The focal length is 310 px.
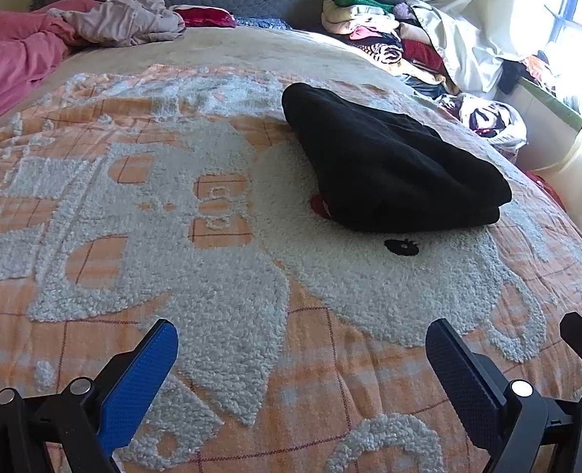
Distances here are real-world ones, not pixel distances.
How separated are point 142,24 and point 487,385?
1.237 metres

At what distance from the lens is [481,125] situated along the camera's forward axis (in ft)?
4.130

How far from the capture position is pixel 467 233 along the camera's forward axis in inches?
10.96

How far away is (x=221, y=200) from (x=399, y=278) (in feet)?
0.517

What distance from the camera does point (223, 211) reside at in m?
0.244

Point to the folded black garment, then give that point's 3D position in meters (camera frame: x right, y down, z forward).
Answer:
[392,166], at (0.082, -0.057, 0.235)

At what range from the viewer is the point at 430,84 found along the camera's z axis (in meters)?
1.523

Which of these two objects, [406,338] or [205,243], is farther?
[205,243]

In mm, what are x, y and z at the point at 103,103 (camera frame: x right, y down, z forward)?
(-259, -184, 335)

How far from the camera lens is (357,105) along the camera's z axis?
0.384 metres

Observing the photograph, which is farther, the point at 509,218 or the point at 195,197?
the point at 509,218

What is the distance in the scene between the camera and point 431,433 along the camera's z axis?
0.452ft

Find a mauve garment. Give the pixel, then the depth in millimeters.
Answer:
(125, 22), 762 millimeters

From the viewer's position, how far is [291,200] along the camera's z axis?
269mm

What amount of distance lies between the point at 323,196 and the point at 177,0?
197.7 centimetres

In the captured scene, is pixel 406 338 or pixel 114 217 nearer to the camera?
pixel 406 338

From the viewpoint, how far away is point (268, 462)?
12.0cm

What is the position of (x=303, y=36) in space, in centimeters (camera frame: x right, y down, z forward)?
(6.0, -104.1, 135.2)

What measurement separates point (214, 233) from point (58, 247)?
12.6 cm
